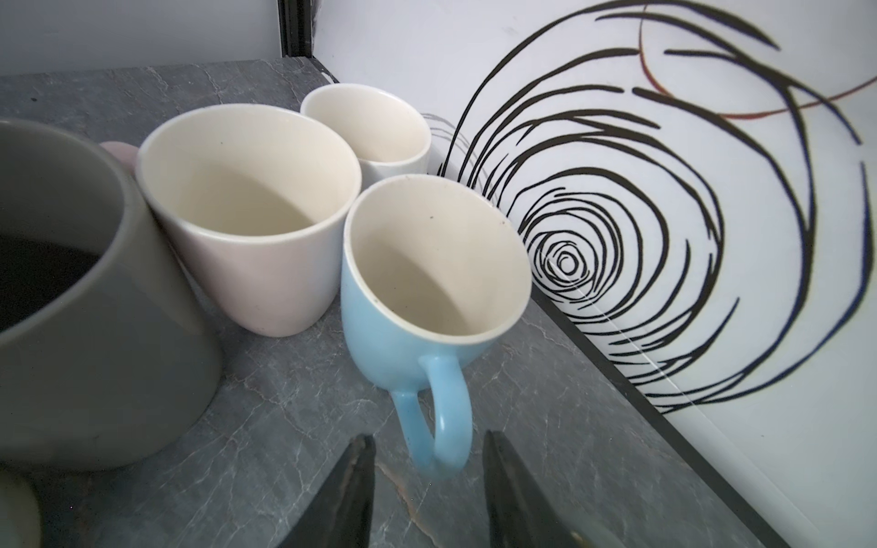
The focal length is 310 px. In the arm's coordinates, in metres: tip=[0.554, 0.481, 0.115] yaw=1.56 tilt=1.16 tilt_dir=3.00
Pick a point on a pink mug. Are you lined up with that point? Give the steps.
Pink mug: at (256, 265)
Going straight down, the gripper lands at: (375, 484)
Offset right in the image ≈ -0.065 m
Offset up in the image ≈ 0.053 m
Image right, in the arm's axes = (cos(yaw), sin(yaw)) = (cos(1.56), sin(1.56)) = (0.011, 1.000)
Image up, in the arm's axes = (-sin(yaw), cos(yaw)) = (-1.000, 0.011)
Move = offset right * image right + offset up * image up = -0.065 * (0.011, 1.000) + 0.053 * (-1.000, 0.011) = (-0.054, -0.064) m
Target = tip + move = (0.554, 0.481) + (-0.054, -0.064) = (0.500, 0.417) m
Distance to move = sqrt((-0.054)^2 + (-0.064)^2) = 0.084 m
Lined up (within 0.02 m)? 0.084 >= 0.02, so no
